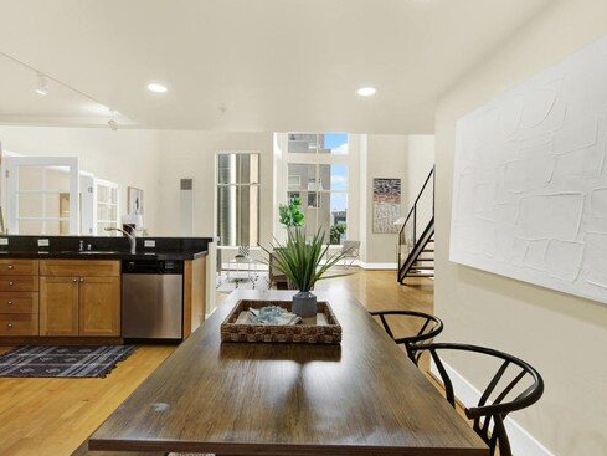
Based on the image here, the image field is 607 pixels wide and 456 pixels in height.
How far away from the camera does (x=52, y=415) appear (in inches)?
91.3

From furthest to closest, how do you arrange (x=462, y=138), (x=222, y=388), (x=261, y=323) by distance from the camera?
1. (x=462, y=138)
2. (x=261, y=323)
3. (x=222, y=388)

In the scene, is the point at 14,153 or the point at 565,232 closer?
the point at 565,232

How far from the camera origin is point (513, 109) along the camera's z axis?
2.00 meters

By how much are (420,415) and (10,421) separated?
2647mm

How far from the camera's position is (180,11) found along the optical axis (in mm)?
1885

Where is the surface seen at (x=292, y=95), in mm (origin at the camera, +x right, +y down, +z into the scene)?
(-100, -1146, 3108)

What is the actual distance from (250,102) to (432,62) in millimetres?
1624

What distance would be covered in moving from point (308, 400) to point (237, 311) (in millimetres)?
808

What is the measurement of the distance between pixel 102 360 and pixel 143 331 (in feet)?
1.56

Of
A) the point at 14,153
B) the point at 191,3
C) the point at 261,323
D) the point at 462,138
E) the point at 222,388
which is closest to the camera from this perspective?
the point at 222,388

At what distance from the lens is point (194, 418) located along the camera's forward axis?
82cm

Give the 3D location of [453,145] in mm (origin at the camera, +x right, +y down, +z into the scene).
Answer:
(1179, -646, 2871)

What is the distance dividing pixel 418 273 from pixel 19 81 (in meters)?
7.49

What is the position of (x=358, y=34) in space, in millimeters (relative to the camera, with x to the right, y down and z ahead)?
(314, -1124, 2100)

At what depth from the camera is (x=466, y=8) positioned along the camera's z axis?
5.97 ft

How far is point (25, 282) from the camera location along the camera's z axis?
356 centimetres

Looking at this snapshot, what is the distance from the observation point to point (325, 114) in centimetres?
370

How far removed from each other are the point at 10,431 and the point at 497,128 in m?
3.41

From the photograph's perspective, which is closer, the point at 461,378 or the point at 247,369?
the point at 247,369

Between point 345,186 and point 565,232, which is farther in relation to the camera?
point 345,186

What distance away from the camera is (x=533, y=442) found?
1.86m

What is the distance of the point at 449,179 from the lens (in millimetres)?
2956
